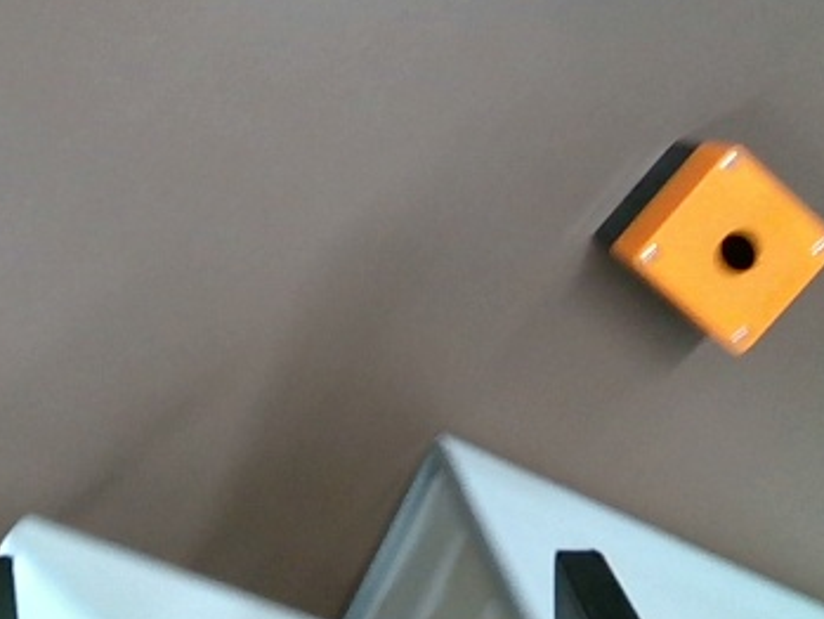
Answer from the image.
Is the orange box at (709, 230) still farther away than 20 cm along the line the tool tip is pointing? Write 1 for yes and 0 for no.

1

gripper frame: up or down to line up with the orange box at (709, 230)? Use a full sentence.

In the gripper frame, the vertical direction toward the orange box at (709, 230) is up.

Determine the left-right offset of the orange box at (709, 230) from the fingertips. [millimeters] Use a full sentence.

The left/right gap between the gripper fingers and the orange box at (709, 230) measures 190 mm right.

